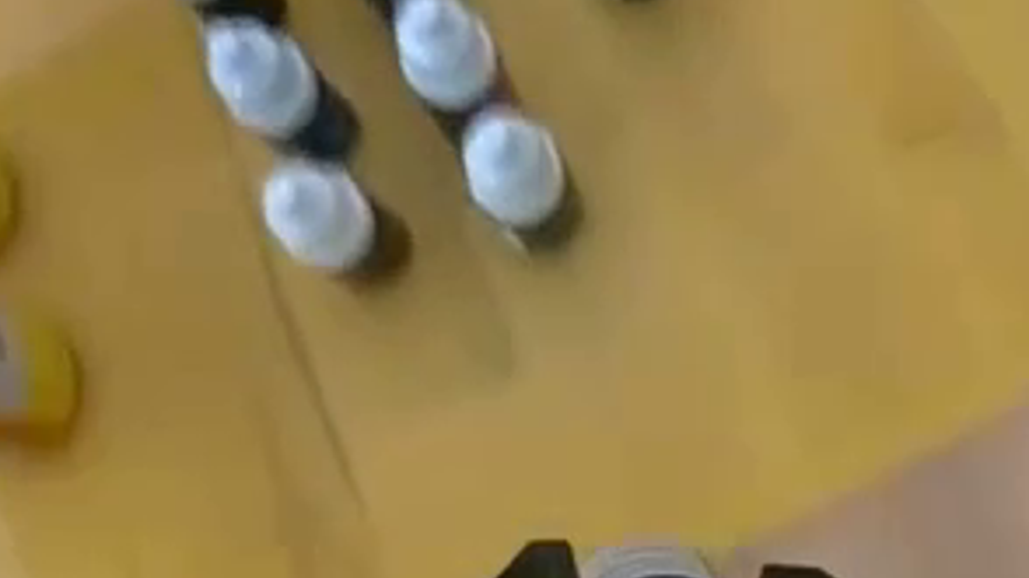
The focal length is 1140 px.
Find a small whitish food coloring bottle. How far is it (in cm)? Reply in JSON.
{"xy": [281, 99], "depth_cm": 21.9}
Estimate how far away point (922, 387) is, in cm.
23.1
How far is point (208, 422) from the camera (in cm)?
25.2
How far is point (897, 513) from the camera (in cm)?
22.9
